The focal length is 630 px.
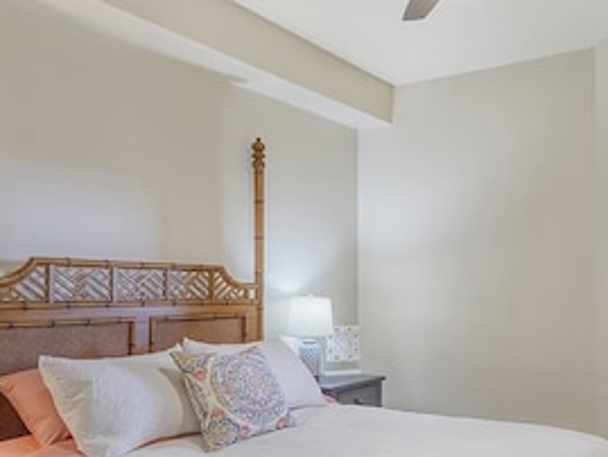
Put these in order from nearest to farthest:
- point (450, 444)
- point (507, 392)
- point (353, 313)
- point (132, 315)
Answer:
point (450, 444)
point (132, 315)
point (507, 392)
point (353, 313)

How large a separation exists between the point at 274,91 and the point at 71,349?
1.95 m

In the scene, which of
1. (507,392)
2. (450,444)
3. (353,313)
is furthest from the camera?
(353,313)

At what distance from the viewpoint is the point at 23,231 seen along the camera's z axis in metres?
3.04

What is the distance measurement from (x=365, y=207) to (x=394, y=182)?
31 centimetres

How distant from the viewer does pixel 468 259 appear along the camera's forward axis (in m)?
4.15

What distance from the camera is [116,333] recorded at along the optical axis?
316cm

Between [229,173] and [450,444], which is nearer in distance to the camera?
[450,444]

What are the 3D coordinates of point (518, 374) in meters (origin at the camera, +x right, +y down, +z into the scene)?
(1.39, 0.94, 3.83)

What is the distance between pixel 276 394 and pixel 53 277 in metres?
1.12

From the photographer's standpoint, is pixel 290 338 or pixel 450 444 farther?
pixel 290 338

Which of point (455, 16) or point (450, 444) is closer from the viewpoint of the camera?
point (450, 444)

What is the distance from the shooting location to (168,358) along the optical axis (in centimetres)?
291

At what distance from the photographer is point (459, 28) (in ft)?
11.8

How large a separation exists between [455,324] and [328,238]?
3.59 feet

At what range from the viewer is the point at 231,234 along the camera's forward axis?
3.92 meters

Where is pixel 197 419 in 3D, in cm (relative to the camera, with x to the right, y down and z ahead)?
(-42, 78, 262)

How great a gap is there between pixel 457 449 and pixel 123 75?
2441 mm

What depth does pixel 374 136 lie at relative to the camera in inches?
188

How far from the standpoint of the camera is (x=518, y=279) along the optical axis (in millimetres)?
3880

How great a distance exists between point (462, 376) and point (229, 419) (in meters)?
2.12

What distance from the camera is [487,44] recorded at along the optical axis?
3.77 m

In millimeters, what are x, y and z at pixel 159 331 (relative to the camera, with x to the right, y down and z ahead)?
(-702, 532, 3331)
